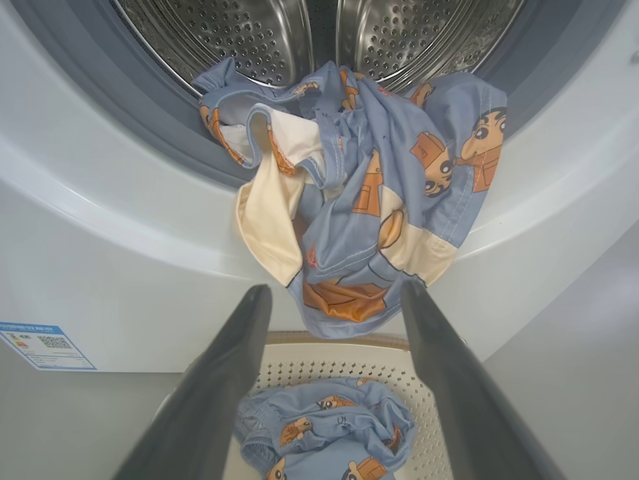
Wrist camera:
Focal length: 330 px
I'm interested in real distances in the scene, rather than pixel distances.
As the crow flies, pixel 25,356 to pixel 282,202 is 37.5 cm.
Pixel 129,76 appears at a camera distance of 19.7 cm.
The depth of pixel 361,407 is 34.5 cm.
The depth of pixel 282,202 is 21.9 cm.
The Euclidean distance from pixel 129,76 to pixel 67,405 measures 41.9 cm.
